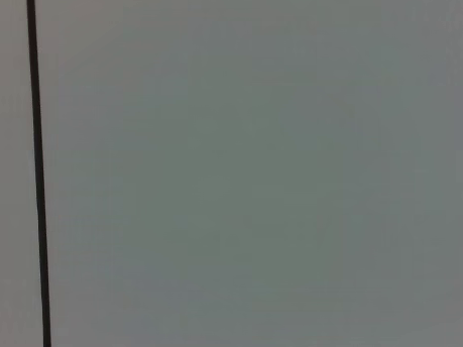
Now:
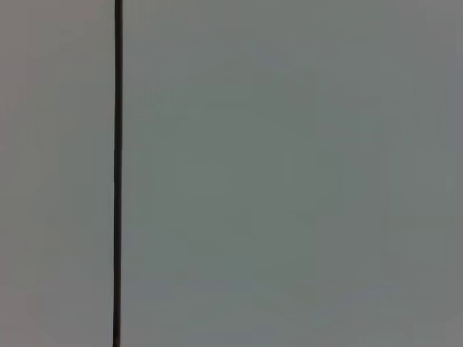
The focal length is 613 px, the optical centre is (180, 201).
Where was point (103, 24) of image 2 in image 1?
[19, 49]
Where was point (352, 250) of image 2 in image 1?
[285, 267]
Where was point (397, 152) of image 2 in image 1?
[324, 167]
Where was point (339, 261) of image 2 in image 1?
[272, 278]
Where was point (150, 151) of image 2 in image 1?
[75, 177]
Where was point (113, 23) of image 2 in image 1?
[29, 48]
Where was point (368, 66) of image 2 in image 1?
[290, 82]
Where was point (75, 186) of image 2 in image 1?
out of view
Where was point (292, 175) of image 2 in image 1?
[220, 194]
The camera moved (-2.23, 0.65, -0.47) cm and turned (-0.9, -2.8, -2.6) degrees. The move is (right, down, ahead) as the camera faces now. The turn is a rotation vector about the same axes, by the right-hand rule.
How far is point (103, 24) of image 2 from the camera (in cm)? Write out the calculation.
Match in image 1: (19, 49)
Lens distortion: small
Without the rotation = (19, 49) rotated by (0.9, 2.8, 2.6) degrees = (57, 34)
Disparity in x = 57 - 103 = -46 px
Pixels from centre = 57 - 180 = -123 px
Depth = (focal length * move right - pixels from centre * move ahead) / disparity = (613 * (-2.23) - (-123) * (-0.47)) / (-46) = (-1366.99 - 57.81) / (-46) = -1424.8 / (-46) = 31.0 cm
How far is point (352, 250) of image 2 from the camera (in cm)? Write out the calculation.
Match in image 1: (285, 267)
Lens distortion: small
Without the rotation = (285, 267) rotated by (0.9, 2.8, 2.6) degrees = (313, 263)
Disparity in x = 313 - 352 = -39 px
Pixels from centre = 313 - 180 = 133 px
Depth = (focal length * move right - pixels from centre * move ahead) / disparity = (613 * (-2.23) - 133 * (-0.47)) / (-39) = (-1366.99 - (-62.51)) / (-39) = -1304.48 / (-39) = 33.4 cm
